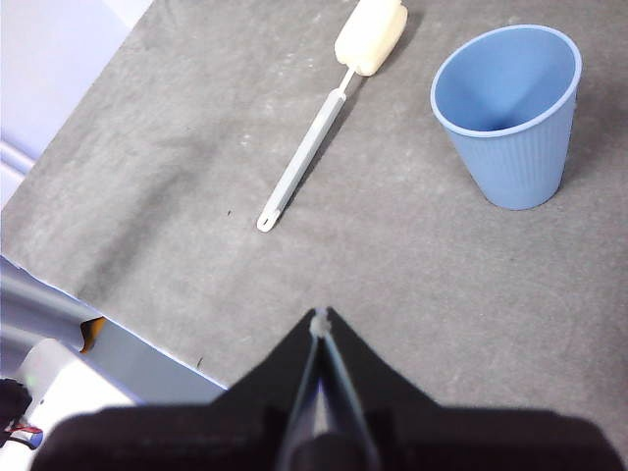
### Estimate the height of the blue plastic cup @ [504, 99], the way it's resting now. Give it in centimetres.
10.5 cm

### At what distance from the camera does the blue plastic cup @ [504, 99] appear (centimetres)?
31.4 cm

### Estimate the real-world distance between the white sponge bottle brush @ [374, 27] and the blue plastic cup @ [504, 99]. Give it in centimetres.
18.3 cm

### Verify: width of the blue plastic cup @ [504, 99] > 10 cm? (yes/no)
No

